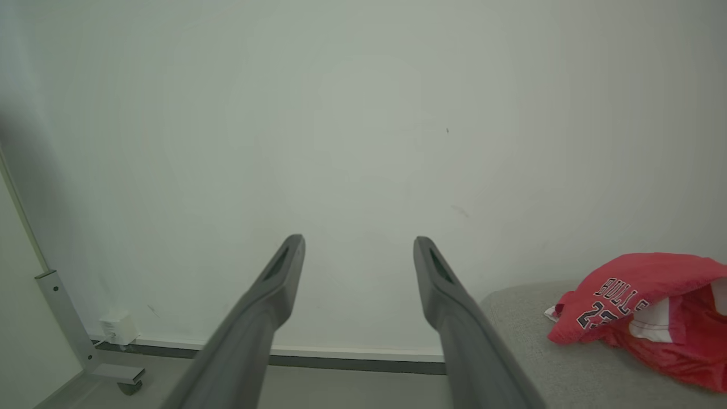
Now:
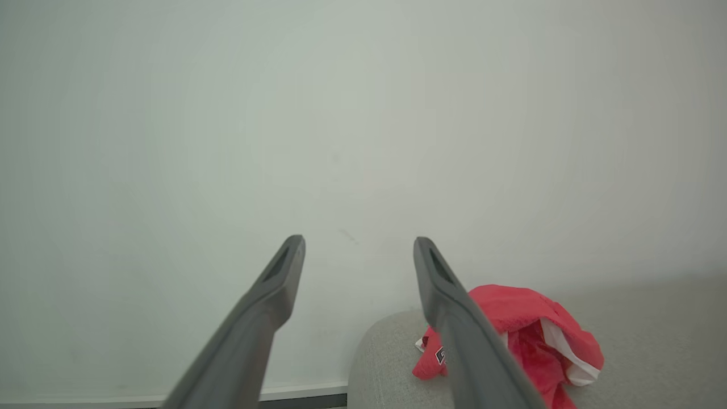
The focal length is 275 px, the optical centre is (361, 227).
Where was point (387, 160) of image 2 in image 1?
[504, 127]
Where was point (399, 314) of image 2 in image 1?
[519, 286]
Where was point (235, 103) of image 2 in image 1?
[355, 85]
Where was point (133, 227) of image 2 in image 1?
[272, 203]
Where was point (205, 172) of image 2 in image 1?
[329, 153]
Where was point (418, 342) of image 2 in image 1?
[548, 310]
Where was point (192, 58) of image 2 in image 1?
[318, 49]
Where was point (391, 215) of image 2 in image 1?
[507, 185]
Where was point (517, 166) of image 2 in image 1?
[664, 125]
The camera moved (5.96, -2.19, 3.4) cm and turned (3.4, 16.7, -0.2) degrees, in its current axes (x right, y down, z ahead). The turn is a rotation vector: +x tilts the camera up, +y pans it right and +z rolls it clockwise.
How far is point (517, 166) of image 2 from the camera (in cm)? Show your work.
Same point in image 1: (664, 125)
Lens distortion: too large to triangulate
Depth by eye ≈ 55.2 cm
